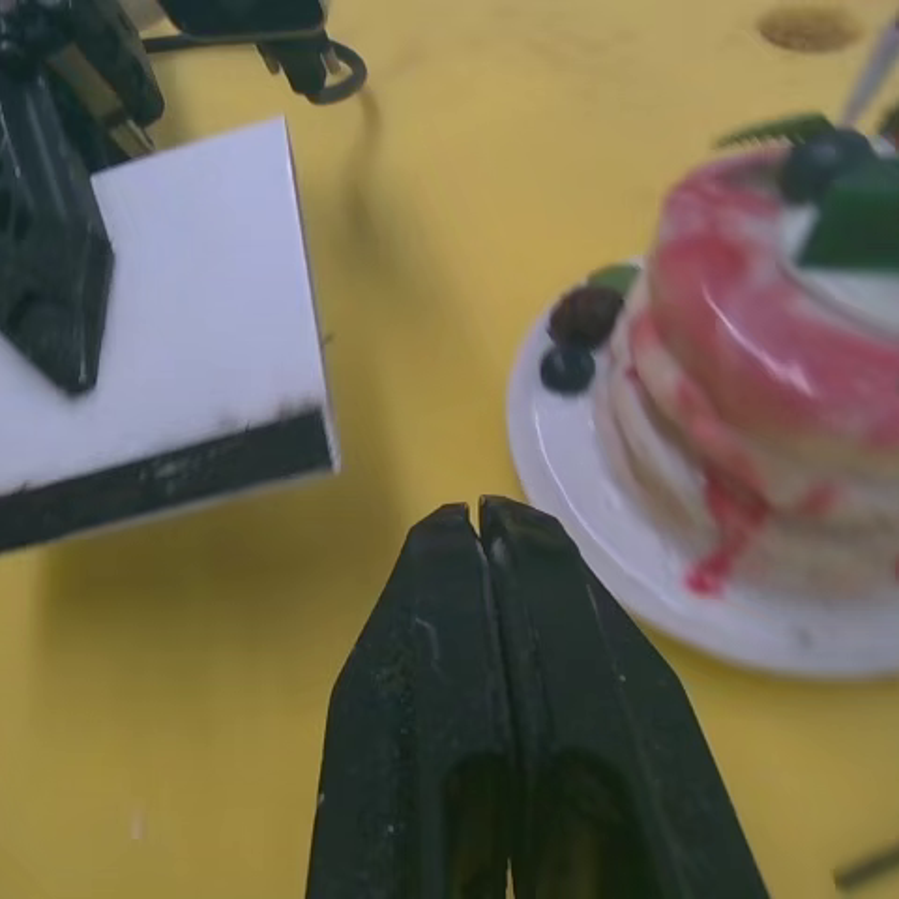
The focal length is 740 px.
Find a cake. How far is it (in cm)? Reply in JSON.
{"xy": [804, 392], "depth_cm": 12.2}
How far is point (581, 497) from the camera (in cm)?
16.6
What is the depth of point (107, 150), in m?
0.172
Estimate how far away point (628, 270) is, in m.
0.193
